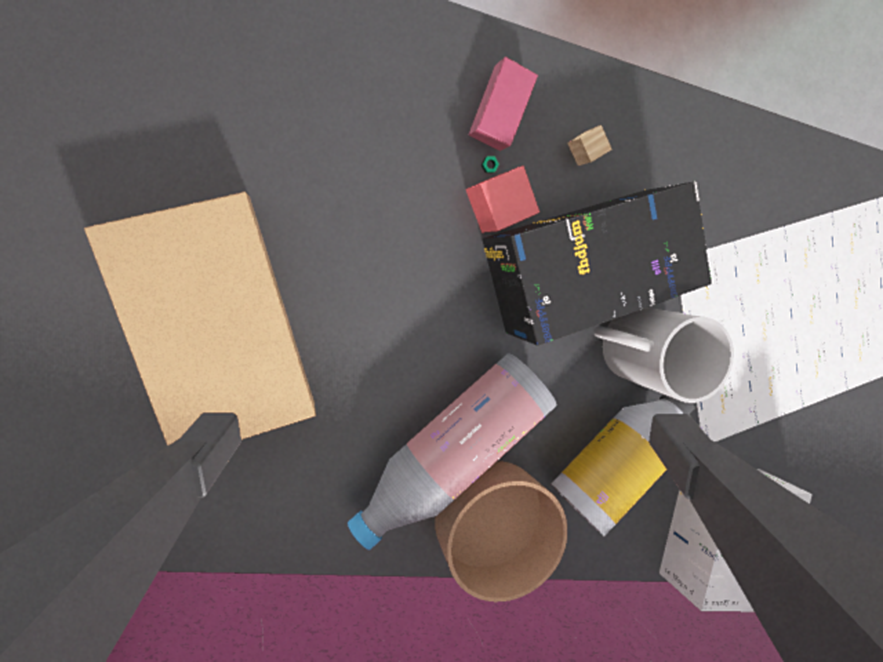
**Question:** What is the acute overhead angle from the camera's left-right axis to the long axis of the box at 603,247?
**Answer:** 16°

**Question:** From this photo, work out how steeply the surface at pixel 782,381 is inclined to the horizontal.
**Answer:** 0°

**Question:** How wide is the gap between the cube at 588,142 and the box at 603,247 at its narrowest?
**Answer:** 3.9 cm

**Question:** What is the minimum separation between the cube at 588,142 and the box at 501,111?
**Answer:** 5.8 cm

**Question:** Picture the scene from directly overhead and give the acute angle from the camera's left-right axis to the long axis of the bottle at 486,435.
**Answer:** 39°

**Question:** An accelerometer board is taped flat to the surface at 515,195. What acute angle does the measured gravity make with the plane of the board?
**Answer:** 90°

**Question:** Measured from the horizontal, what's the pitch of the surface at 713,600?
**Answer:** 0°

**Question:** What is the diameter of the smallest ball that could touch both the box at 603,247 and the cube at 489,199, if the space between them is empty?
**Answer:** 0.5 cm

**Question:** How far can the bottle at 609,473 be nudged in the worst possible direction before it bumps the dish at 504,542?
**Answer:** 0.8 cm

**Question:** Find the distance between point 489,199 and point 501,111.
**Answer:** 7.7 cm

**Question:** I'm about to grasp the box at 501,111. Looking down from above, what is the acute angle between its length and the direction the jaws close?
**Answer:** 68°

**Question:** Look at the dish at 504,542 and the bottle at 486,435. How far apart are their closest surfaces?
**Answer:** 0.6 cm

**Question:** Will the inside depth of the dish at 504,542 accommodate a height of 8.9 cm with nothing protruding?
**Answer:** nope

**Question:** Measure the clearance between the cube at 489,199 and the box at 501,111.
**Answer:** 1.9 cm

